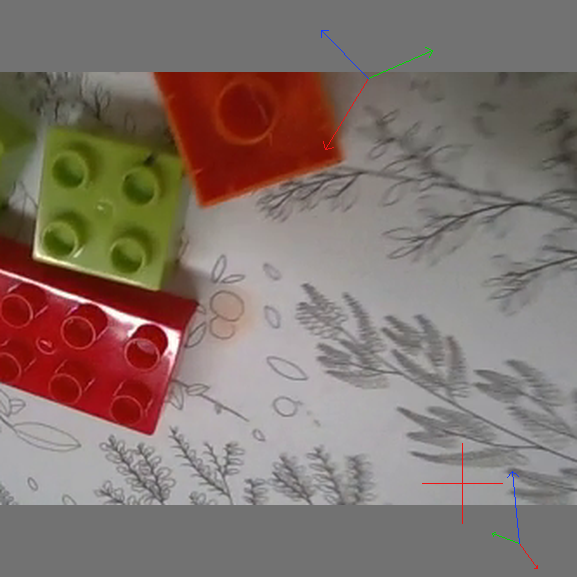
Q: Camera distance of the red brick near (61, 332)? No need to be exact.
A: Approximately 16 cm
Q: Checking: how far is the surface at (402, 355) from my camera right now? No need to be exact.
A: Approximately 18 cm
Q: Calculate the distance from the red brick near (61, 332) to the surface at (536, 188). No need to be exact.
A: Approximately 11 cm
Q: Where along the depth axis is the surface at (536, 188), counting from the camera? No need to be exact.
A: Approximately 16 cm
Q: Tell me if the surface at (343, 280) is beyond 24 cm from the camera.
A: No
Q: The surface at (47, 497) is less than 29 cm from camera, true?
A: Yes
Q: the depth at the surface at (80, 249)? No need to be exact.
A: Approximately 15 cm
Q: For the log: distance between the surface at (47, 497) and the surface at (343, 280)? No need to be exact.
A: Approximately 11 cm
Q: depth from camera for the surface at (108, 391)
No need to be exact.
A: Approximately 16 cm
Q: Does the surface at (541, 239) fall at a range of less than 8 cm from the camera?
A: No
